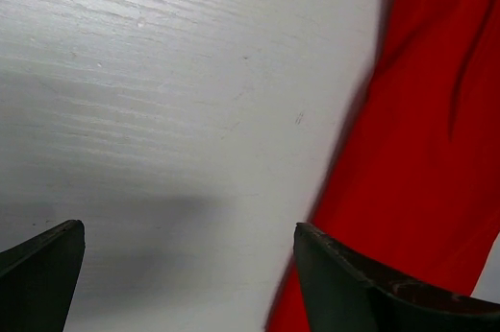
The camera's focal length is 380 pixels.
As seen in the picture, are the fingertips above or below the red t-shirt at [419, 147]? Below
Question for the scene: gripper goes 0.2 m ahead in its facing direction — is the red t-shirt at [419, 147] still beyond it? No
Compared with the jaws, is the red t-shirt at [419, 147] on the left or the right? Right
